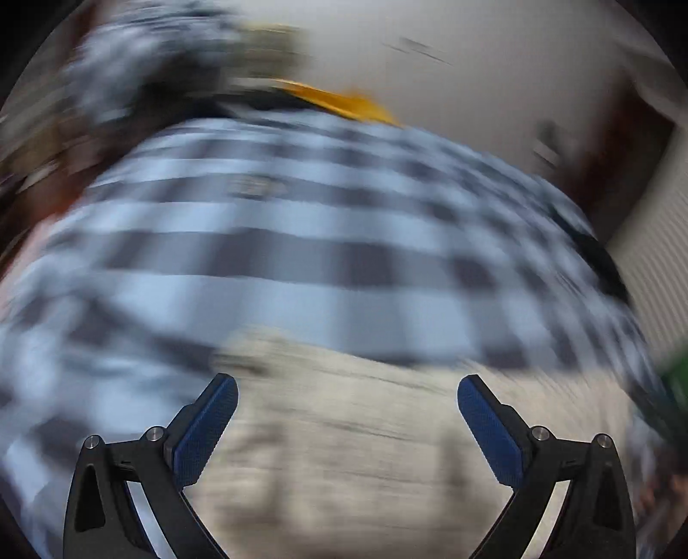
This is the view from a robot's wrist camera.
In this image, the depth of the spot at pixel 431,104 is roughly 1.520m.
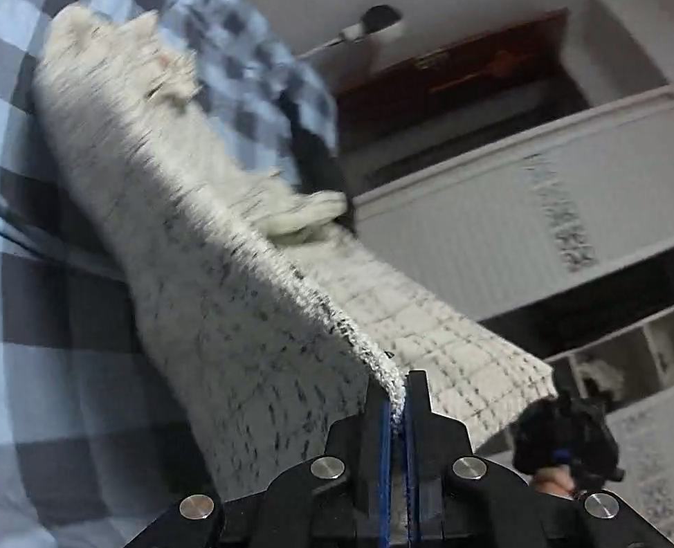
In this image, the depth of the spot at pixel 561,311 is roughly 2.218m.
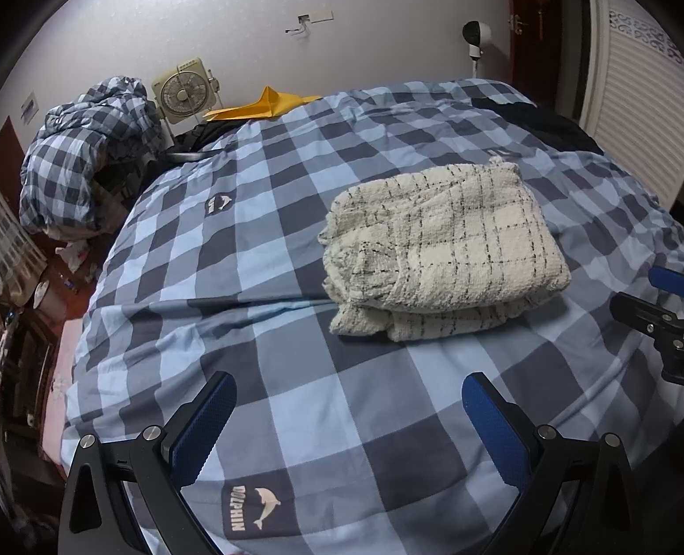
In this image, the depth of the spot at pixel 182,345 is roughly 0.320m.
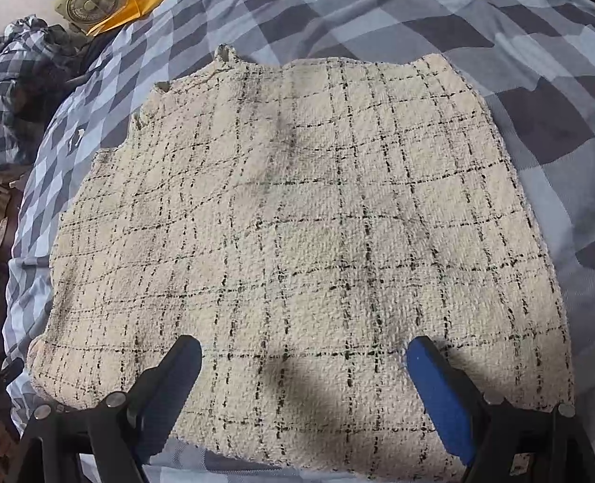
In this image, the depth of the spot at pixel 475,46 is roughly 0.218m.
